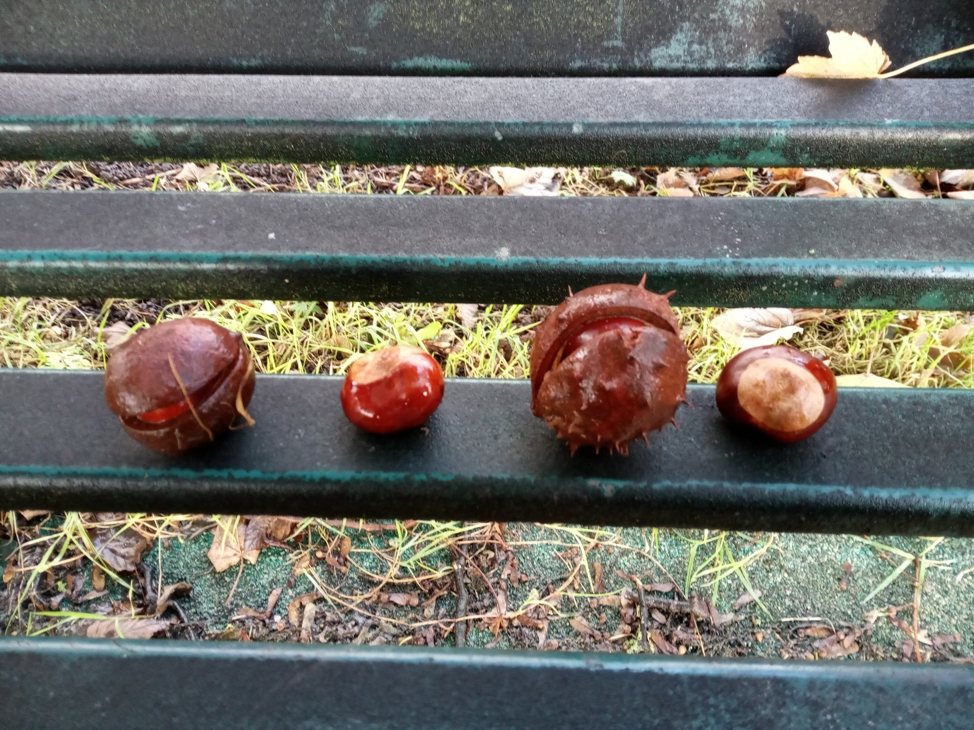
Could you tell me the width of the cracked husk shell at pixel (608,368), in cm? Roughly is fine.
Approximately 5 cm.
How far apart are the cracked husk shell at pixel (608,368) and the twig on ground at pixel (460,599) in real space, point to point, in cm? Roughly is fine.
Straight line: 22 cm.
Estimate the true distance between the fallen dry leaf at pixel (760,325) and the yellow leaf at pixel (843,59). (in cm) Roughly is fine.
Straight line: 21 cm.
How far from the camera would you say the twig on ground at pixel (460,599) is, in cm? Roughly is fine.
The camera is 50 cm from the twig on ground at pixel (460,599).
